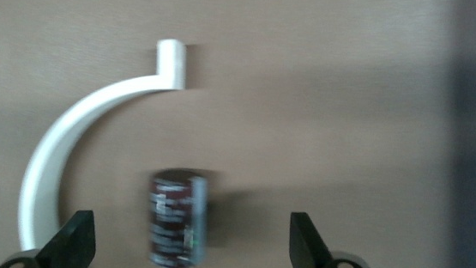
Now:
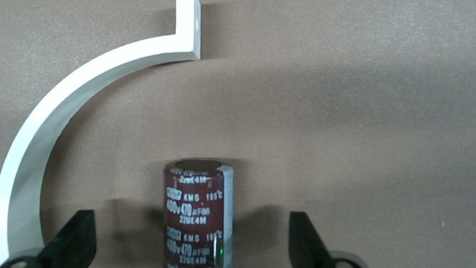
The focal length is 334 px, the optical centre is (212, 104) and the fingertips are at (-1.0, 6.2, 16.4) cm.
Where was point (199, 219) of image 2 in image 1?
[174, 218]
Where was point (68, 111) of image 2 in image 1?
[77, 129]
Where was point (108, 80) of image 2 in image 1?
[108, 106]
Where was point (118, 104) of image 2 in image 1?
[118, 123]
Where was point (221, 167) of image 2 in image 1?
[193, 178]
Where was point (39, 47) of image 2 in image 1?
[56, 75]
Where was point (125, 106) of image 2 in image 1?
[124, 125]
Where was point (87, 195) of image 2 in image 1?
[94, 194]
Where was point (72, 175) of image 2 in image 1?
[82, 178]
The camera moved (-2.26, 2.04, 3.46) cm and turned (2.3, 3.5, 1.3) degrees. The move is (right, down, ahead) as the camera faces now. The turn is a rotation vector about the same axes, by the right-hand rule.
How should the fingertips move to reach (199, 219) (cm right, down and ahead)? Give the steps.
Same point in image 1: (174, 218)
Lens distortion: small
With the camera's turn undone = (174, 218) rotated by (-2.3, -3.5, -1.3) degrees = (155, 235)
Disparity in x = 155 - 199 = -44 px
Pixels from centre = 155 - 212 = -57 px
Depth = (focal length * move right - pixels from centre * move ahead) / disparity = (334 * (-2.26) - (-57) * 3.46) / (-44) = (-754.84 - (-197.22)) / (-44) = -557.62 / (-44) = 12.7 cm
Right of the camera = (x - centre x) * depth / focal length = (199 - 212) * 12.7 / 334 = -0.5 cm
Down from the camera = (y - centre y) * depth / focal length = (219 - 104) * 12.7 / 334 = 4.4 cm
Offset = (right, down, depth) - fingertips = (-0.5, 4.4, 12.7) - (-1.0, 6.2, 16.4) = (0.5, -1.8, -3.7) cm
Between the fingers? no
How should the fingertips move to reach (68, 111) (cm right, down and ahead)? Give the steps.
Same point in image 1: (77, 129)
Lens distortion: small
With the camera's turn undone = (77, 129) rotated by (-2.3, -3.5, -1.3) degrees = (53, 147)
Disparity in y = 147 - 111 = 36 px
Pixels from centre = 147 - 104 = 43 px
Depth = (focal length * move down - pixels from centre * move ahead) / disparity = (334 * 2.04 - 43 * 3.46) / 36 = (681.36 - 148.78) / 36 = 532.58 / 36 = 14.8 cm
Right of the camera = (x - centre x) * depth / focal length = (68 - 212) * 14.8 / 334 = -6.4 cm
Down from the camera = (y - centre y) * depth / focal length = (111 - 104) * 14.8 / 334 = 0.3 cm
Offset = (right, down, depth) - fingertips = (-6.4, 0.3, 14.8) - (-1.0, 6.2, 16.4) = (-5.4, -5.9, -1.6) cm
Between the fingers? no
